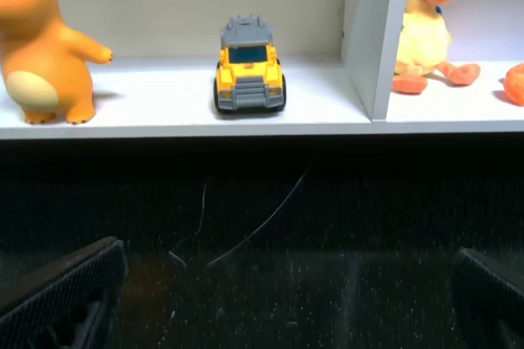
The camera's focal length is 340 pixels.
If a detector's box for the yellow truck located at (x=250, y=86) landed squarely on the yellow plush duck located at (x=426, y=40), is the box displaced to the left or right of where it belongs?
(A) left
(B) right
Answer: (B)
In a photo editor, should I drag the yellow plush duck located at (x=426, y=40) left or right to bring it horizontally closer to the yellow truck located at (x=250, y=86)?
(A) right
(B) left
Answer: (B)
